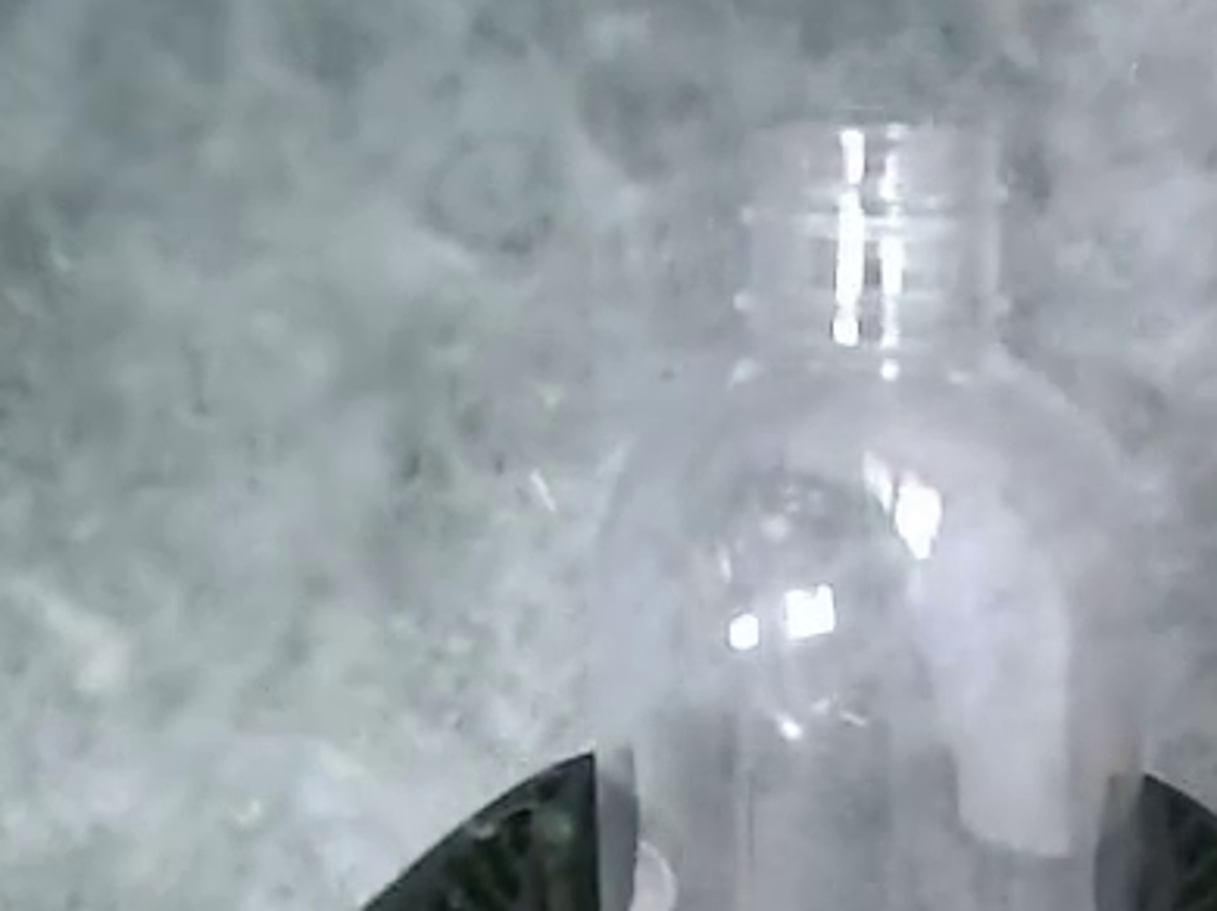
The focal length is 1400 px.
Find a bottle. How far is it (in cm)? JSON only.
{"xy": [869, 694], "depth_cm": 11.9}
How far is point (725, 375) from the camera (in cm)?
11.3
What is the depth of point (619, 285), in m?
0.12
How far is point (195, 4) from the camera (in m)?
0.11
